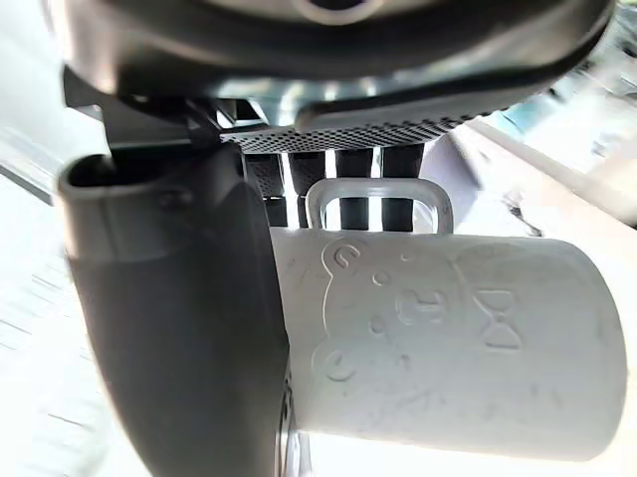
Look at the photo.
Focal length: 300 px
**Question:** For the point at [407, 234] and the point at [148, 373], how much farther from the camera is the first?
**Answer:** about 39 millimetres

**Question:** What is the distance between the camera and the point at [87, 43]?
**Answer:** about 43 millimetres

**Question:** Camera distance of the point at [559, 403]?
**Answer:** about 70 millimetres

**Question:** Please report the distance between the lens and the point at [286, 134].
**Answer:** about 86 millimetres

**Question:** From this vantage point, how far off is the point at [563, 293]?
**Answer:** about 75 millimetres

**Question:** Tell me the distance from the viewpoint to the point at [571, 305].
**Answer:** about 73 millimetres

